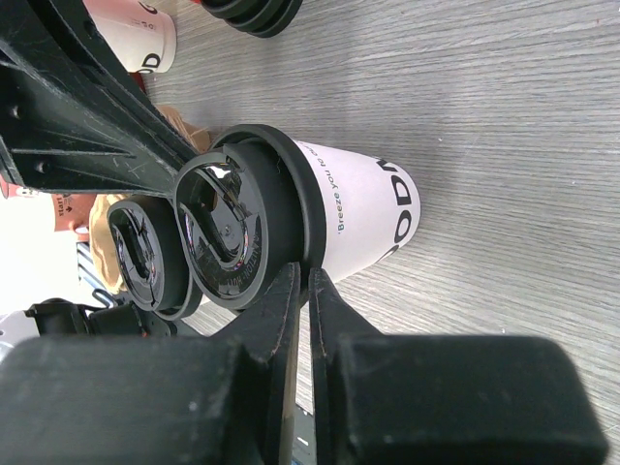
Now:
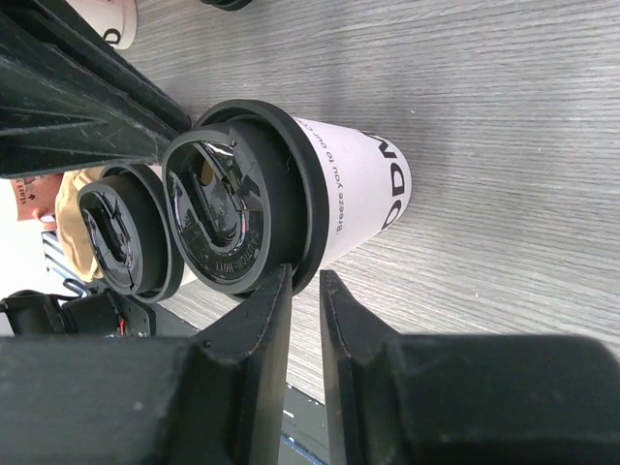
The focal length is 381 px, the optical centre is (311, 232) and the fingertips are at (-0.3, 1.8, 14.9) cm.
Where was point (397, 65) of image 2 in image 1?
[426, 93]
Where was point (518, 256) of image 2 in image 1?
[549, 292]
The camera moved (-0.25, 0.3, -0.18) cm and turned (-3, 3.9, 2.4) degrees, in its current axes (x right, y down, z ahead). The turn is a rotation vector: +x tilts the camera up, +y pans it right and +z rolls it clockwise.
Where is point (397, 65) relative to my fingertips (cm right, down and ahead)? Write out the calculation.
Same point in image 1: (426, 93)
Lens distortion: small
With the camera's turn undone = (426, 93) rotated by (3, -3.9, -2.4) degrees = (394, 68)
Disparity in x = 394 - 397 = -3 px, too small to triangulate
Depth by eye: about 21.9 cm
Right of the camera = (x - centre x) * depth / focal length = (397 - 311) * 21.9 / 381 = 4.9 cm
Down from the camera = (y - centre y) * depth / focal length = (65 - 232) * 21.9 / 381 = -9.6 cm
From the fingertips = (right, down, depth) - fingertips = (4.9, -9.6, 21.9) - (-0.3, 1.8, 14.9) = (5.2, -11.4, 7.0) cm
Would the fingertips close on that exact spot? no
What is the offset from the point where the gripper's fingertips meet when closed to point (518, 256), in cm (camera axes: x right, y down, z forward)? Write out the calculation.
Same point in image 1: (549, 292)
Lens distortion: small
With the camera's turn undone = (549, 292) rotated by (3, -3.9, -2.4) degrees = (515, 261)
Disparity in y = 261 - 256 = 5 px, too small to triangulate
Depth by eye: about 19.8 cm
Right of the camera: about 10.9 cm
Down from the camera: about 1.3 cm
From the fingertips = (right, down, depth) - fingertips = (10.9, 1.3, 19.8) - (-0.3, 1.8, 14.9) = (11.2, -0.5, 4.9) cm
Would the fingertips close on that exact spot? no
